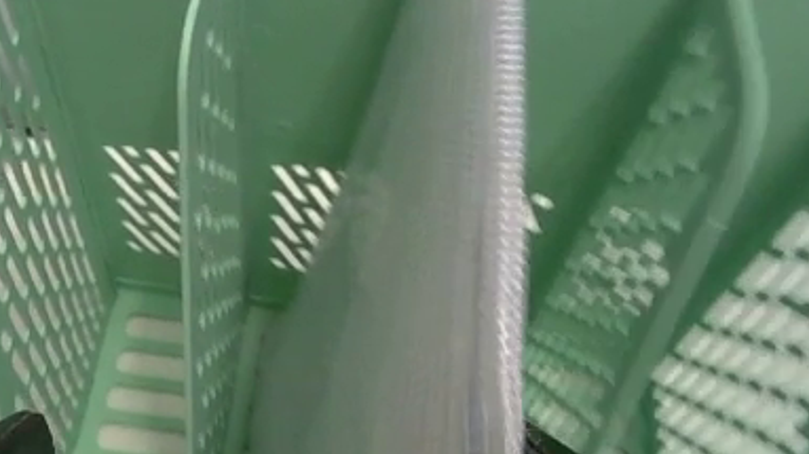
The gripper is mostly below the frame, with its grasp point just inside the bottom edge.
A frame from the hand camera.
Along the gripper's forward direction, how far do the fingertips have left to the green rack @ 148,45?
[A] 8.2 inches
[B] 4.6 inches
-> [A] 8.2 inches
Could you work out how far sideways the hand has to go to line up with the green rack @ 148,45?
[A] left 2.1 inches
[B] right 2.1 inches
-> [A] left 2.1 inches
